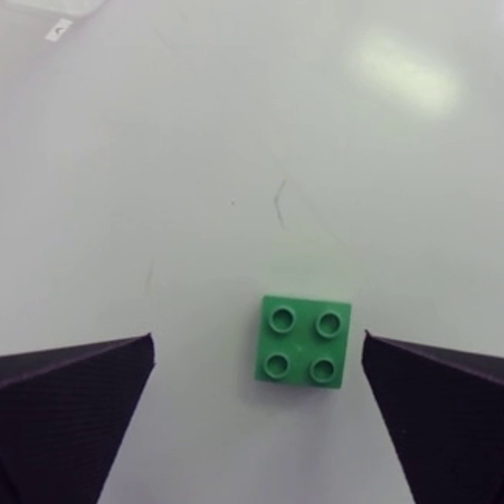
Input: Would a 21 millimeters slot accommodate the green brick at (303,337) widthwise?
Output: no
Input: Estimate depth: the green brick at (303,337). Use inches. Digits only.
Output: 4.9
